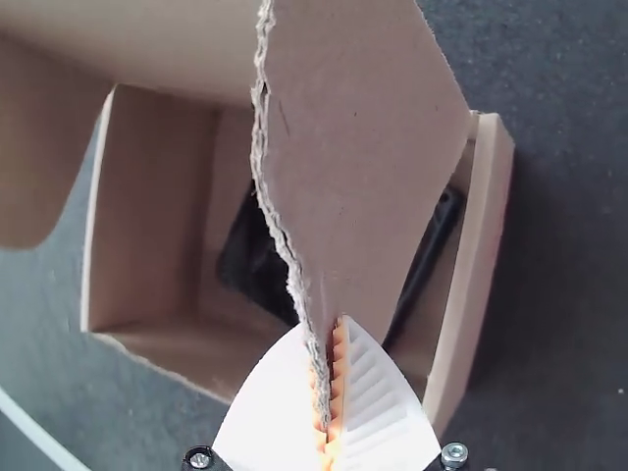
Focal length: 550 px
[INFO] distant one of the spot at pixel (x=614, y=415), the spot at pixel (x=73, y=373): spot at pixel (x=73, y=373)
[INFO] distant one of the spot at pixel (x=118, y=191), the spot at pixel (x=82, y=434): spot at pixel (x=82, y=434)
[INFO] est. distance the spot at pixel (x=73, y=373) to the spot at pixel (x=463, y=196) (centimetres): 32.0
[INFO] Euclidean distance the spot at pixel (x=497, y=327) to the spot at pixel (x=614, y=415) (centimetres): 8.2
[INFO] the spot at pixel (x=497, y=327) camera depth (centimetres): 24.8
